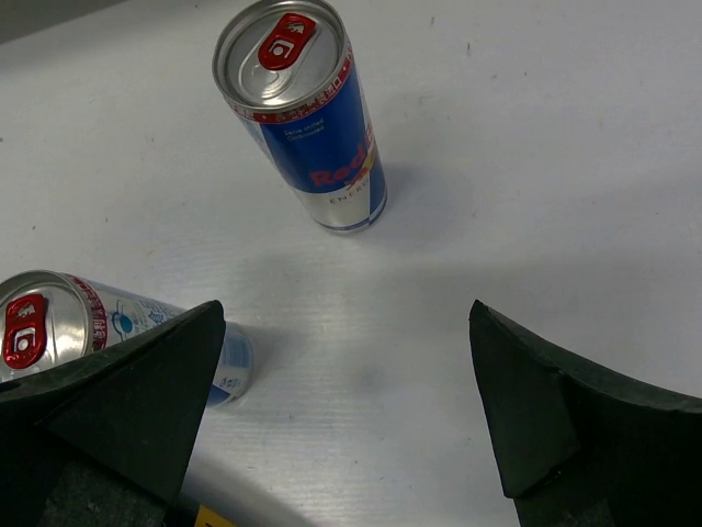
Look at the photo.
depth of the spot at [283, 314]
27.1 centimetres

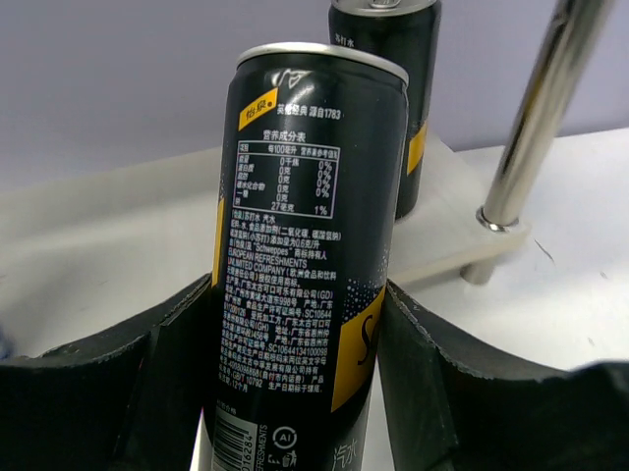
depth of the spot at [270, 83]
10.1 centimetres

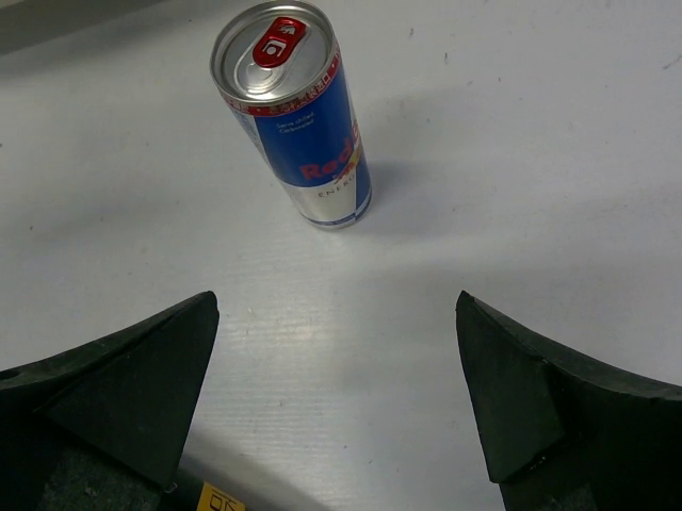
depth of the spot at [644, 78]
28.0 centimetres

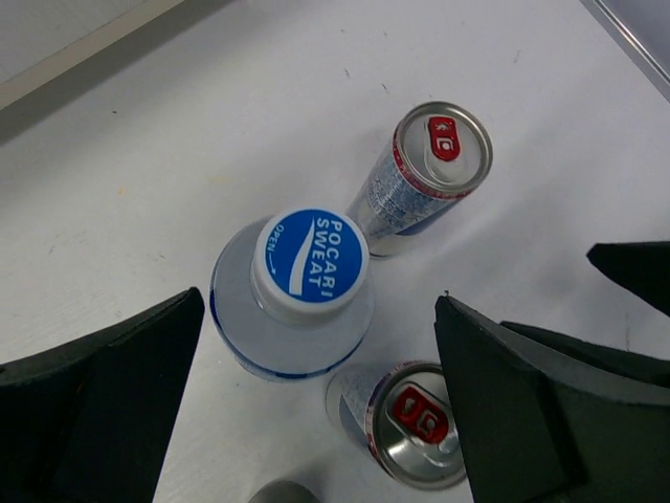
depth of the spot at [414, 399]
17.2 centimetres

